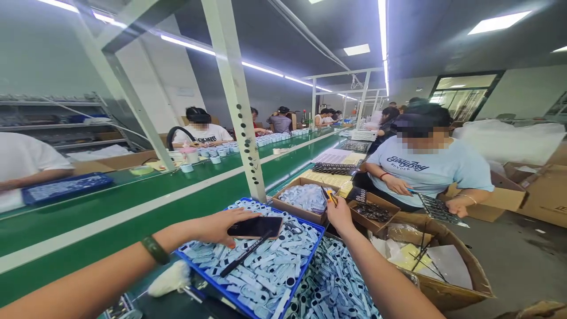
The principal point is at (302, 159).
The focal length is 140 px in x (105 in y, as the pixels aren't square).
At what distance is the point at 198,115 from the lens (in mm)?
1269

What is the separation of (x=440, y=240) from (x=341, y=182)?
596 millimetres

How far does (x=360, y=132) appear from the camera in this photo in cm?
170.7

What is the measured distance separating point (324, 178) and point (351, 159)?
0.47 metres

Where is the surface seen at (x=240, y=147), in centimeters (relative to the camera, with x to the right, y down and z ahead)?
(-18.3, -4.7, 41.4)

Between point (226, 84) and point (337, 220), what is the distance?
51.4 centimetres

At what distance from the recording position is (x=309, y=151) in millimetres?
2862

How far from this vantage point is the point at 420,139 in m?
0.64

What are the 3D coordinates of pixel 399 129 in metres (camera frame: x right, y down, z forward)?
(0.486, -0.197, 0.702)

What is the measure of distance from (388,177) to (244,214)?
0.73 metres

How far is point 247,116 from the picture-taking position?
1.204ft

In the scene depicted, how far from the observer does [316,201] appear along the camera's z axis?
1.570ft

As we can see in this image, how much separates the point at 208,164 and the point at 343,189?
1.36 m

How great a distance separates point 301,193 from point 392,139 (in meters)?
0.63

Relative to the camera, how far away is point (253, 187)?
1.598 ft

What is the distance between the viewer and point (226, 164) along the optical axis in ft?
3.64

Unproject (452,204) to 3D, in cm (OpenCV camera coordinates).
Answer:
(58.9, 23.4, 55.0)

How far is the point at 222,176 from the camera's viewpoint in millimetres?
703
